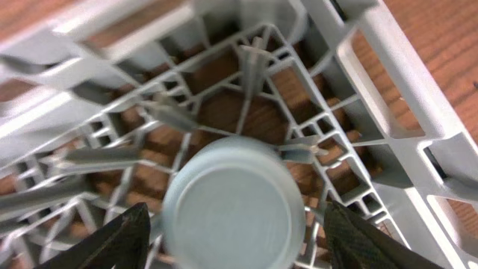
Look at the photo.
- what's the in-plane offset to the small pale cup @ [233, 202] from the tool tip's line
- 0.0in to the left, 0.4in up
